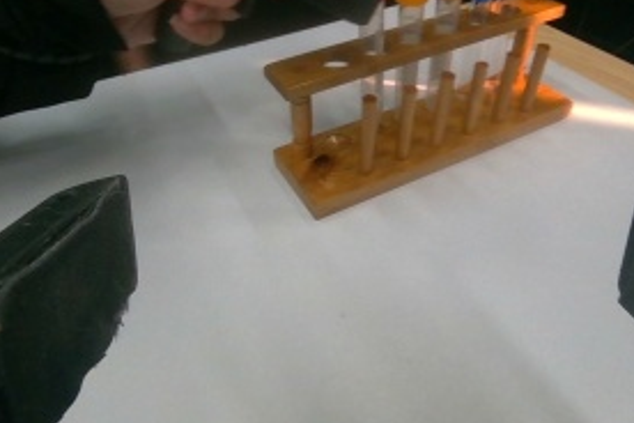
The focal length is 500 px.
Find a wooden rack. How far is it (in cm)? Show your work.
Position in the image: (345, 164)
Endpoints: (293, 140), (542, 67)
Apparent size = sqrt((542 - 293)^2 + (140 - 67)^2) = 259 px
Actual size: about 19.3 cm
Depth = focal length * actual size / apparent size = 500 * 19.3 / 259 = 37.3 cm
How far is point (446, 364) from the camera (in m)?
0.251
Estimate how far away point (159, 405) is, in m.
0.239
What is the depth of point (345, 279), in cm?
29.3
